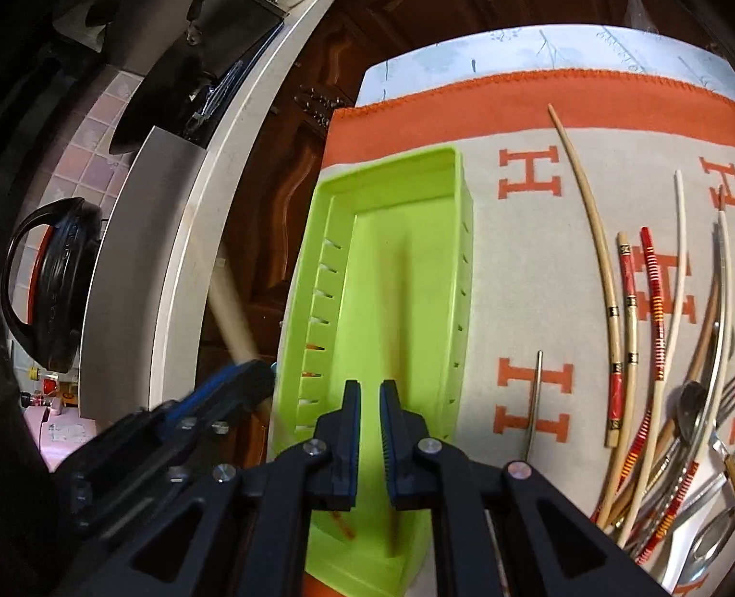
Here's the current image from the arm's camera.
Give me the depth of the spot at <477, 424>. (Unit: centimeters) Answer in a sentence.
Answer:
The depth of the spot at <477, 424> is 15.5 cm.
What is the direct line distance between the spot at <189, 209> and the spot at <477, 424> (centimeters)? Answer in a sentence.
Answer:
A straight line from the spot at <189, 209> to the spot at <477, 424> would be 34.4 cm long.
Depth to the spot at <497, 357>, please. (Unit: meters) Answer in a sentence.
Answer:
From the viewpoint of this photo, the spot at <497, 357> is 0.159 m away.
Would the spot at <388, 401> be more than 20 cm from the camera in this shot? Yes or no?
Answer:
No.
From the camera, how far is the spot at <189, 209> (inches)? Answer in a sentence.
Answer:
The spot at <189, 209> lies at roughly 11.0 in from the camera.
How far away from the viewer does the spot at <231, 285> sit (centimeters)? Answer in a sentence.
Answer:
The distance from the camera to the spot at <231, 285> is 31.4 cm.
